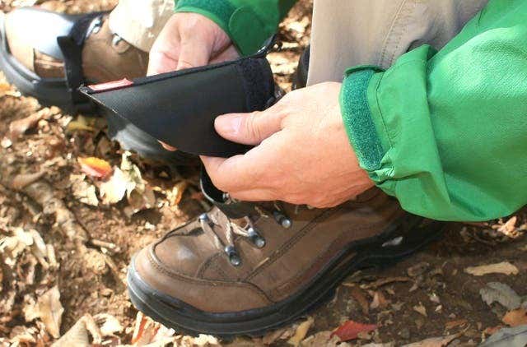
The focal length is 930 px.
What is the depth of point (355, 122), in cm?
66.0
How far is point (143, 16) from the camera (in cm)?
96.6
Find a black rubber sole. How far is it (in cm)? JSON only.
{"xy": [288, 306], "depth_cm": 87.2}
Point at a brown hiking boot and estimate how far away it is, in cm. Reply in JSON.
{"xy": [266, 262], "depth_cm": 85.9}
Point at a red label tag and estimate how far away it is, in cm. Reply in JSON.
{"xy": [111, 85], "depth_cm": 70.2}
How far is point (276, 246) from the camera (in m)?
0.86
